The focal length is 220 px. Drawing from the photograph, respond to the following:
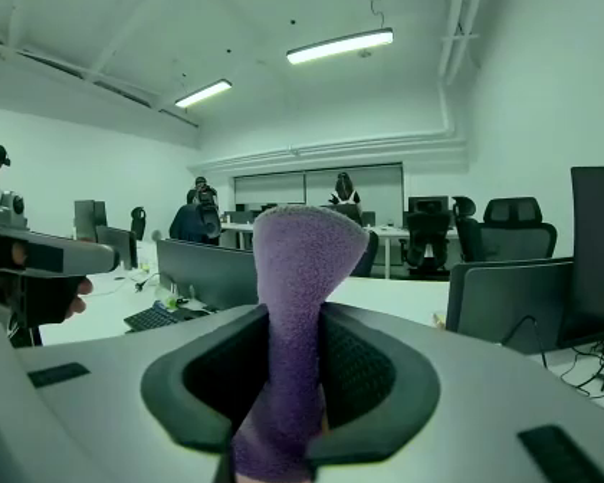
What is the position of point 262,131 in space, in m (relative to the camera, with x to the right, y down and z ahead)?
(-0.773, -2.105, 3.786)

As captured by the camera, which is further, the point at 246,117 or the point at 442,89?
the point at 246,117

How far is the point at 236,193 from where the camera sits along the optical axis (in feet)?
15.48

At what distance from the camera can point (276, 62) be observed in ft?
8.43

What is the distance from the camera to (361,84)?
2864mm

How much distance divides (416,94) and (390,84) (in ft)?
1.45

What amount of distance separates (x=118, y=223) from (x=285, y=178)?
3.20 meters

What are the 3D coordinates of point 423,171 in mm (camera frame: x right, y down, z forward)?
(1887, -1008, 2971)

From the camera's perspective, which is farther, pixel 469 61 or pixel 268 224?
pixel 469 61

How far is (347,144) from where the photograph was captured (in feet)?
9.50

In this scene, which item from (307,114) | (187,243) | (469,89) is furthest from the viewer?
(307,114)

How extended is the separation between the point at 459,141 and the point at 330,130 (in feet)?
6.63

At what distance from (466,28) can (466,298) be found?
8.394ft

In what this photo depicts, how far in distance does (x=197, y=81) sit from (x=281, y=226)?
431.4cm

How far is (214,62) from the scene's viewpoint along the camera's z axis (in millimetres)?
2476

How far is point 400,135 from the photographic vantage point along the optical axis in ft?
8.15

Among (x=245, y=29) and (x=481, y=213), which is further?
(x=481, y=213)

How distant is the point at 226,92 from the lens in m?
3.32

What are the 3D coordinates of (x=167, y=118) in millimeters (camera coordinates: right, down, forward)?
(-2930, -2527, 3705)

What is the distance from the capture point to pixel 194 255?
822mm

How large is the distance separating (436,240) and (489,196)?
0.86 metres

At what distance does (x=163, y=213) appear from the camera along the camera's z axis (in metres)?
3.91

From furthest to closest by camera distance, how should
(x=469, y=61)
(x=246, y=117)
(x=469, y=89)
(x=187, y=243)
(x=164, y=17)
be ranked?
(x=246, y=117) > (x=469, y=89) > (x=469, y=61) > (x=164, y=17) > (x=187, y=243)
